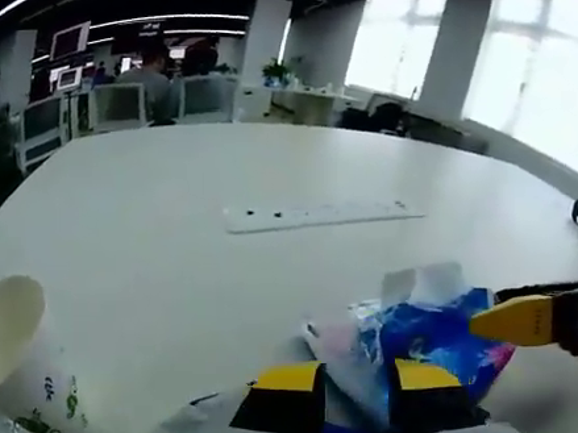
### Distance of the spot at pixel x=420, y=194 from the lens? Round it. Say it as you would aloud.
Forty-seven centimetres

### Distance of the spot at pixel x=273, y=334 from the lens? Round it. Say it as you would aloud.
Eighteen centimetres

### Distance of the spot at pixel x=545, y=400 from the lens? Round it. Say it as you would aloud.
Eleven centimetres

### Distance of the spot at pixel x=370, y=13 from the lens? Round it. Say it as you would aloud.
Three hundred forty centimetres

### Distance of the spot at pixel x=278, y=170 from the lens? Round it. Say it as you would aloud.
Forty-seven centimetres

